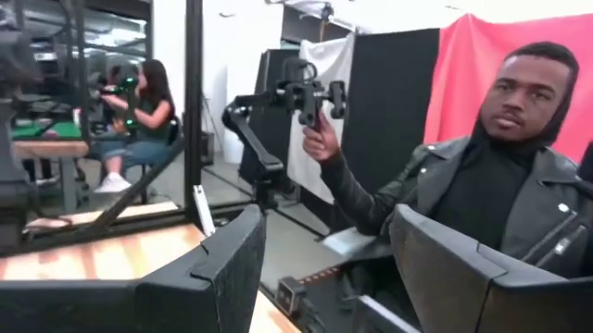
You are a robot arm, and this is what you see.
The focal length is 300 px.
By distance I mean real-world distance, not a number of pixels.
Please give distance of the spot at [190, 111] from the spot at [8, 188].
38.4 cm or so.

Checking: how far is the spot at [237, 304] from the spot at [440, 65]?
Roughly 150.9 cm.

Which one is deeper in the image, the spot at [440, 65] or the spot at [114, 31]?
The spot at [114, 31], I'd say.

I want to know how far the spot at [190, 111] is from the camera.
That's 76.1 cm.

